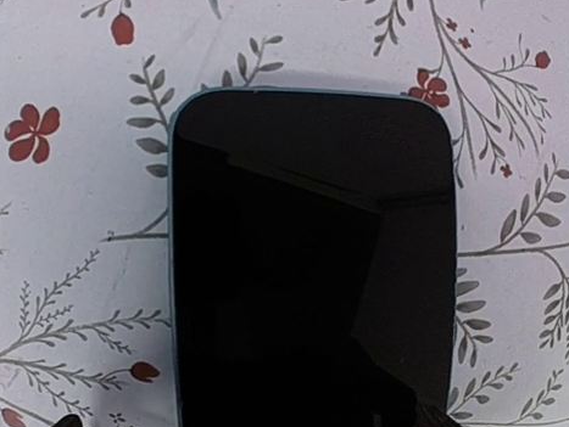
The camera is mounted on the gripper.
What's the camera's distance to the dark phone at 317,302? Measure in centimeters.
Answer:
It's 9.4 centimeters away.
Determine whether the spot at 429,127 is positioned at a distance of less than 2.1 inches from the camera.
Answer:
No.
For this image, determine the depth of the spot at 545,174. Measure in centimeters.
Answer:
About 11.4 centimeters.
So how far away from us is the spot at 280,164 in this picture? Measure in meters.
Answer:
It's about 0.094 meters away.
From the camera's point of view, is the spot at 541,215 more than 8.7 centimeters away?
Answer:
Yes.
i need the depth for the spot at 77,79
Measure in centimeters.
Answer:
9.5 centimeters or so.
